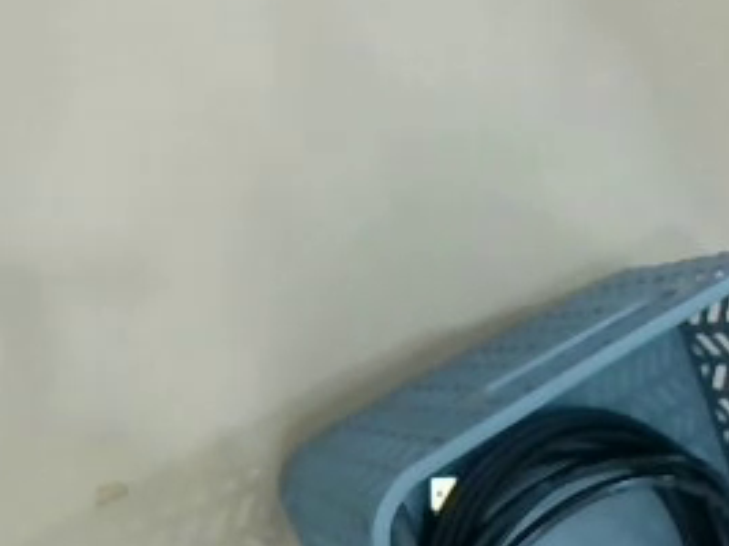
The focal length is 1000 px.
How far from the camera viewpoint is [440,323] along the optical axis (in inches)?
14.41

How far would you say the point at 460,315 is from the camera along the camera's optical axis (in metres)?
0.366

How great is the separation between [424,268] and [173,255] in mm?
96

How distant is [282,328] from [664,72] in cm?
17.7

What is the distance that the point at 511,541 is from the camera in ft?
1.175

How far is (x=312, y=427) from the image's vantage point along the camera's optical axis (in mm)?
367

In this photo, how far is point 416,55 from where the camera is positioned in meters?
0.380

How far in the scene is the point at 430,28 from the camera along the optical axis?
38.1 centimetres

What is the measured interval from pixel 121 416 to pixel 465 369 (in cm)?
13.4

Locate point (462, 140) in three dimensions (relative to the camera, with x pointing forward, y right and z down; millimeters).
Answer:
(374, 37, -51)

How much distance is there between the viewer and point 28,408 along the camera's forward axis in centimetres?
37.7

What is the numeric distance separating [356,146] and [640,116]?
0.109 meters

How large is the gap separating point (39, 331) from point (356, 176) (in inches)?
5.43

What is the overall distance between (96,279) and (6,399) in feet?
0.197

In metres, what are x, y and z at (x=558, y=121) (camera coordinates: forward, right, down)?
(0.372, 0.073, -0.059)

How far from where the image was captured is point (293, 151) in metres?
0.379

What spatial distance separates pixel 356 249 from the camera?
373mm

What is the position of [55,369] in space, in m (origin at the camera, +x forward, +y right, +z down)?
(0.378, -0.121, 0.036)
